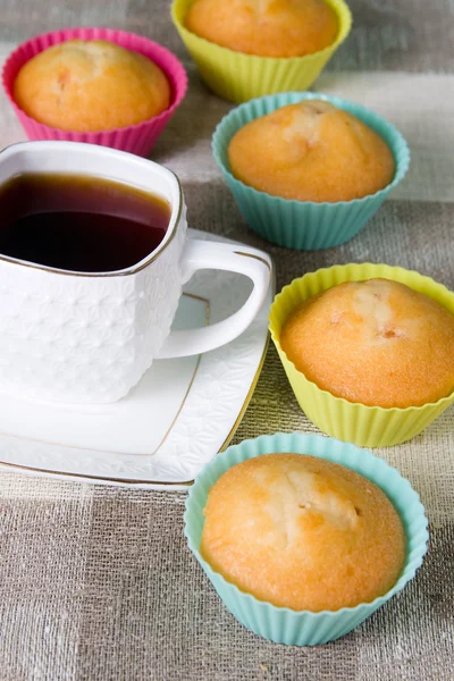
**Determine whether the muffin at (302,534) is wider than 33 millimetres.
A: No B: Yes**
B

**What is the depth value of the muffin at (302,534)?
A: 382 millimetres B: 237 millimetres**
A

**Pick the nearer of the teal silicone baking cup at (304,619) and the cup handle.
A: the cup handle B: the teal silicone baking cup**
B

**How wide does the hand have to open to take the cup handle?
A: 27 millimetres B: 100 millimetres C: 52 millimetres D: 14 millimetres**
A

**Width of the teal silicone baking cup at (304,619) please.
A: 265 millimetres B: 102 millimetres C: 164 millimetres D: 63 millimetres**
D

